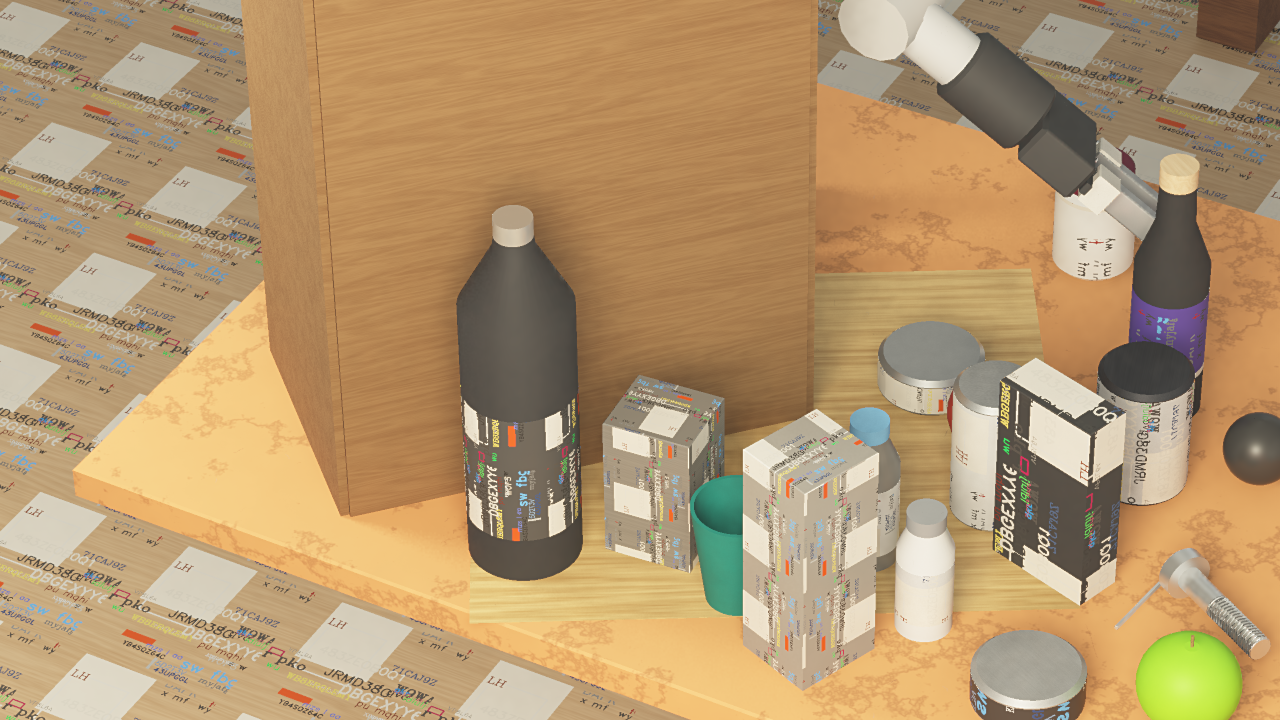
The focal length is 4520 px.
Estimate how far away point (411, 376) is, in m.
3.428
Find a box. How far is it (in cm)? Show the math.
Position in the image: (659, 469)
Endpoints: (634, 556), (680, 386)
Size in pixels = √((680 − 634)² + (556 − 386)²) = 176 px
Physical size ≈ 13.9 cm
Depth = focal length × physical size ÷ size in pixels = 4520 × 13.9 ÷ 176 = 357.0 cm
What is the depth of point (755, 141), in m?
3.397
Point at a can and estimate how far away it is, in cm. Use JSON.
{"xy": [925, 365], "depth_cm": 357.3}
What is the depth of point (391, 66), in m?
3.250
